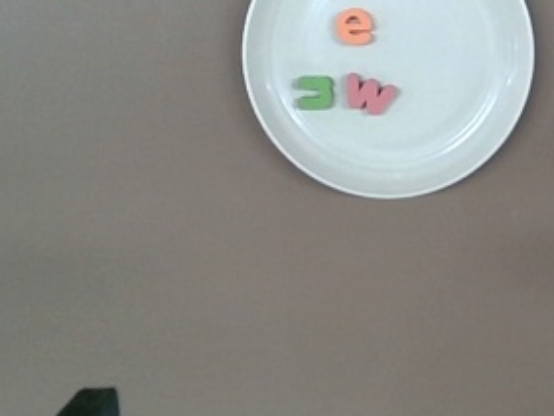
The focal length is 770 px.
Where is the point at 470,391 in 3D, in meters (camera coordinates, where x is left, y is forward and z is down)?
(-0.151, 0.595, 0.143)

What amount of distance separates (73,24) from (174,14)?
0.073 meters

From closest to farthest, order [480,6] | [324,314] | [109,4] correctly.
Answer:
[480,6] → [109,4] → [324,314]

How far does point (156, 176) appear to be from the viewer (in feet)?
1.924

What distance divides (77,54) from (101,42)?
20 mm

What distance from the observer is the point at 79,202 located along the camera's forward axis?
603 millimetres

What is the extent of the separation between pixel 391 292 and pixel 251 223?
118mm

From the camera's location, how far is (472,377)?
59.1cm

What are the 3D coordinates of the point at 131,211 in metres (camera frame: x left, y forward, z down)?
(0.106, 0.598, 0.002)

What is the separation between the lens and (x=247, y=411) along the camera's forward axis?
63.2cm

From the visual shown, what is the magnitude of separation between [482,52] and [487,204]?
0.113 metres

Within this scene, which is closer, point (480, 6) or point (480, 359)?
point (480, 6)

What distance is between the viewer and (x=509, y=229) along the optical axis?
0.552 meters

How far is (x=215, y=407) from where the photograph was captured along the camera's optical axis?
636 millimetres

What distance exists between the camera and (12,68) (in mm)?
580

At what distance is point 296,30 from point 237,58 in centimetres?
4.9

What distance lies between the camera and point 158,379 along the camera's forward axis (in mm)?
637

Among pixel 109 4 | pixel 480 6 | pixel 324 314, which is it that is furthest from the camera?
pixel 324 314

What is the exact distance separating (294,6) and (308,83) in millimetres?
55

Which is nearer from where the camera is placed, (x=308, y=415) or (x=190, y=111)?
(x=190, y=111)

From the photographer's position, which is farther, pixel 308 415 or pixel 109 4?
pixel 308 415

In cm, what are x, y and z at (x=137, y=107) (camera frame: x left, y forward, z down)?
(10.0, 57.3, -7.4)

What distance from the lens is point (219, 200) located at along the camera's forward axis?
58.4 centimetres
